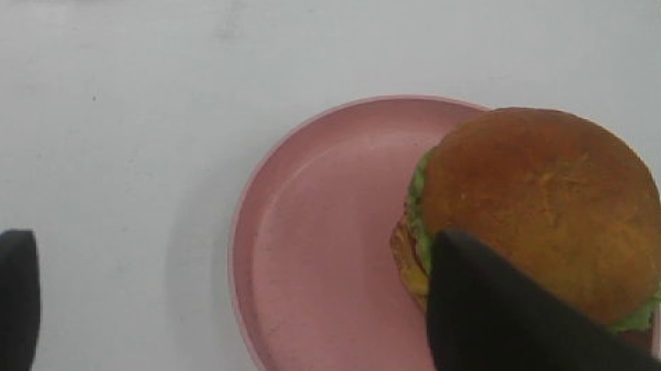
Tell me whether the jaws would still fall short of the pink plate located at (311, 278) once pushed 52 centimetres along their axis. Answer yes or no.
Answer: No.
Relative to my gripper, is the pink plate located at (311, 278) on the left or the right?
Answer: Right.
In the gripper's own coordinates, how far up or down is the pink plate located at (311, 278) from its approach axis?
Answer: Down: 14.9 centimetres.
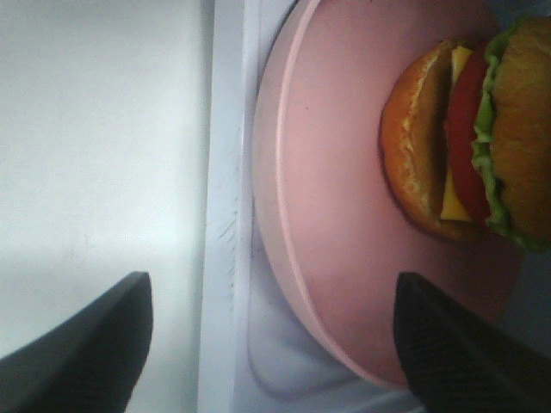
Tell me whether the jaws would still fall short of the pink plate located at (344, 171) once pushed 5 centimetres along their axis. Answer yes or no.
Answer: Yes.
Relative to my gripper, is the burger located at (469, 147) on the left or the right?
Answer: Right.
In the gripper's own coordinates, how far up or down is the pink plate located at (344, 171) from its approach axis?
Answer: Up: 0.4 centimetres.
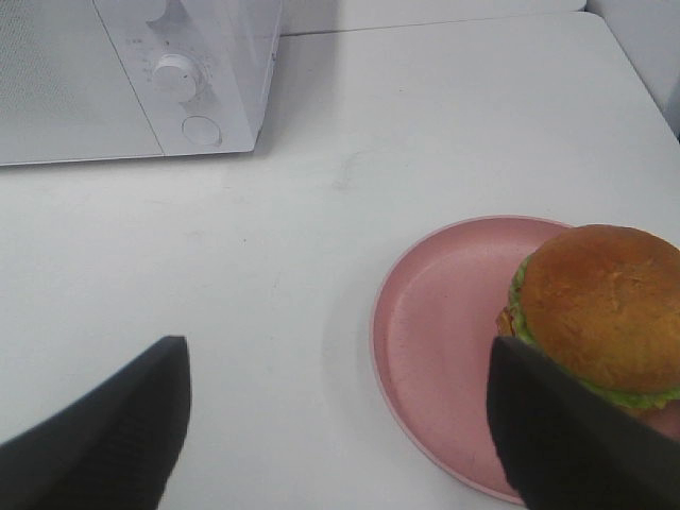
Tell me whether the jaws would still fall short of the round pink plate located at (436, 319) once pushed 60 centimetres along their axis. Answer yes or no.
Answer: No.
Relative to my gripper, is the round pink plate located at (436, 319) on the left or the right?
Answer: Right.
